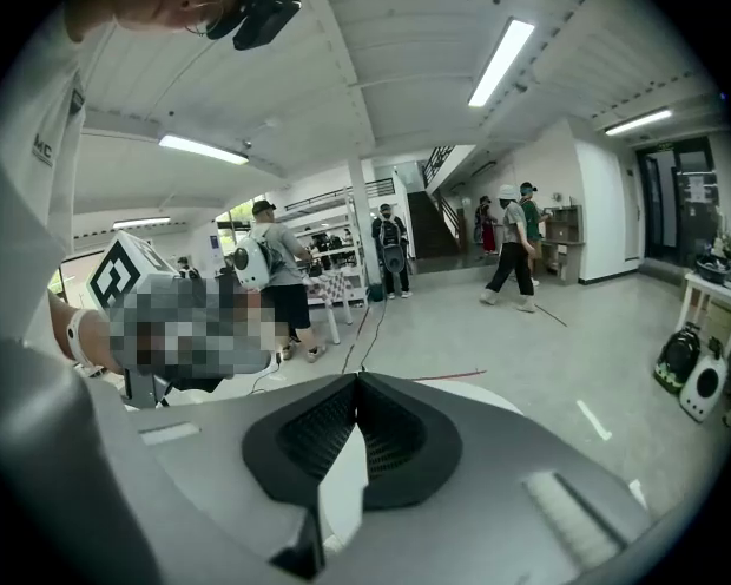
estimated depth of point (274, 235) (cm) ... 139
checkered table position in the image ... (330, 287)
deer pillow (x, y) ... Not in frame
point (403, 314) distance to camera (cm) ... 252
